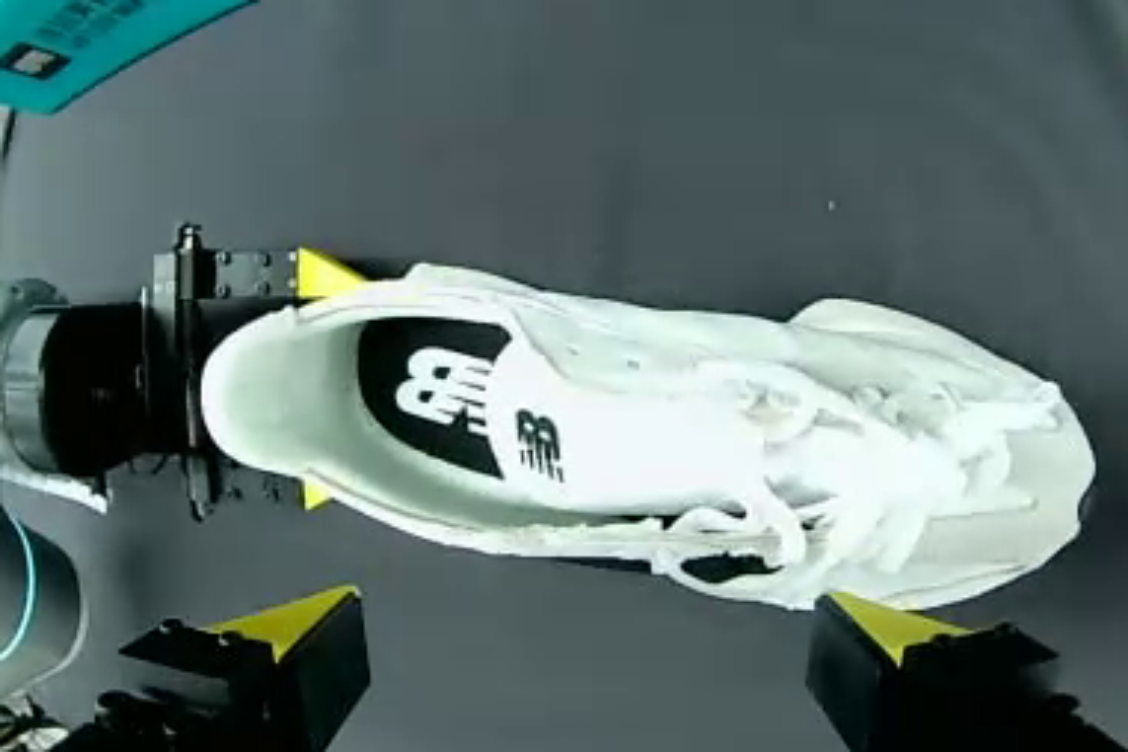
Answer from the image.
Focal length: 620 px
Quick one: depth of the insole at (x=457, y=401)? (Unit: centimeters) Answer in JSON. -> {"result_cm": 22.1}
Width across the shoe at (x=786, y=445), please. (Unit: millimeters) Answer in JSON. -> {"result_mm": 69}
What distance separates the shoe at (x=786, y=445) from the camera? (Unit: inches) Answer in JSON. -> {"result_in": 5.9}
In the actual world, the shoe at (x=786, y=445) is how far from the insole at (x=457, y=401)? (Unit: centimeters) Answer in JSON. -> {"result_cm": 12.1}
